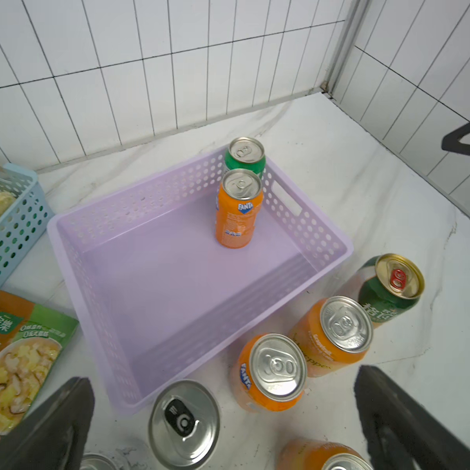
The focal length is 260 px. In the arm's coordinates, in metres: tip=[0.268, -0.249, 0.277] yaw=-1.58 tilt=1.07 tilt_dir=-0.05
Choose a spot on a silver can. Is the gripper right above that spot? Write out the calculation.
Silver can: at (184, 419)
Going straight down, the gripper lands at: (196, 407)
Gap right in the picture ≈ -0.009 m
Gap up in the picture ≈ -0.007 m
Picture right, in the arm's axes = (cos(yaw), sin(yaw)) = (cos(-1.58), sin(-1.58)) = (-0.009, -1.000)
Picture up, in the arm's axes = (-sin(yaw), cos(yaw)) = (1.000, -0.009)
Move = gap right * picture right + gap up * picture up = -0.009 * (-0.009, -1.000) + (-0.007) * (1.000, -0.009) = (-0.007, 0.009) m
Goal = tip + move = (0.268, -0.249) + (-0.007, 0.009) = (0.261, -0.240) m
Length of the move = sqrt((-0.007)^2 + 0.009^2) = 0.011 m
Lined up (within 0.02 m)? 0.011 < 0.02, so yes
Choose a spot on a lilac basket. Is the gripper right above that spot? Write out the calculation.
Lilac basket: at (308, 228)
Going straight down, the gripper lands at: (196, 407)
Gap right in the picture ≈ 0.166 m
Gap up in the picture ≈ 0.223 m
Picture right, in the arm's axes = (cos(yaw), sin(yaw)) = (cos(-1.58), sin(-1.58)) = (-0.009, -1.000)
Picture up, in the arm's axes = (-sin(yaw), cos(yaw)) = (1.000, -0.009)
Move = gap right * picture right + gap up * picture up = 0.166 * (-0.009, -1.000) + 0.223 * (1.000, -0.009) = (0.222, -0.168) m
Goal = tip + move = (0.268, -0.249) + (0.222, -0.168) = (0.490, -0.417) m
Length of the move = sqrt(0.222^2 + (-0.168)^2) = 0.278 m
Lined up (within 0.02 m)? 0.278 >= 0.02, so no
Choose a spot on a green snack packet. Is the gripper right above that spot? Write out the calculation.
Green snack packet: at (2, 362)
Going straight down, the gripper lands at: (196, 407)
Gap right in the picture ≈ -0.233 m
Gap up in the picture ≈ 0.051 m
Picture right, in the arm's axes = (cos(yaw), sin(yaw)) = (cos(-1.58), sin(-1.58)) = (-0.009, -1.000)
Picture up, in the arm's axes = (-sin(yaw), cos(yaw)) = (1.000, -0.009)
Move = gap right * picture right + gap up * picture up = -0.233 * (-0.009, -1.000) + 0.051 * (1.000, -0.009) = (0.053, 0.233) m
Goal = tip + move = (0.268, -0.249) + (0.053, 0.233) = (0.321, -0.016) m
Length of the move = sqrt(0.053^2 + 0.233^2) = 0.239 m
Lined up (within 0.02 m)? 0.239 >= 0.02, so no
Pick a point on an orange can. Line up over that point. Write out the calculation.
Orange can: at (238, 211)
Going straight down, the gripper lands at: (196, 407)
Gap right in the picture ≈ 0.053 m
Gap up in the picture ≈ 0.213 m
Picture right, in the arm's axes = (cos(yaw), sin(yaw)) = (cos(-1.58), sin(-1.58)) = (-0.009, -1.000)
Picture up, in the arm's axes = (-sin(yaw), cos(yaw)) = (1.000, -0.009)
Move = gap right * picture right + gap up * picture up = 0.053 * (-0.009, -1.000) + 0.213 * (1.000, -0.009) = (0.213, -0.055) m
Goal = tip + move = (0.268, -0.249) + (0.213, -0.055) = (0.481, -0.304) m
Length of the move = sqrt(0.213^2 + (-0.055)^2) = 0.220 m
Already lined up (within 0.02 m)? 0.220 >= 0.02, so no
